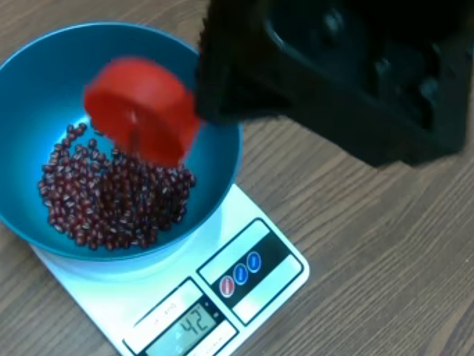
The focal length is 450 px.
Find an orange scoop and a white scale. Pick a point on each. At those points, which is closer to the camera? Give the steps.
Orange scoop: pixel (136, 97), depth ≈ 22.2 cm
White scale: pixel (176, 302), depth ≈ 32.9 cm
Depths: 22.2 < 32.9
Closer: orange scoop
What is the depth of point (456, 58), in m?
0.117
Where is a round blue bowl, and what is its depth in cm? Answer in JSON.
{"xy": [28, 107], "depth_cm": 31.5}
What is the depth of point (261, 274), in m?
0.345
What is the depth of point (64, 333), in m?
0.336
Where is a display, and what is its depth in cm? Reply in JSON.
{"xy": [194, 323], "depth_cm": 32.8}
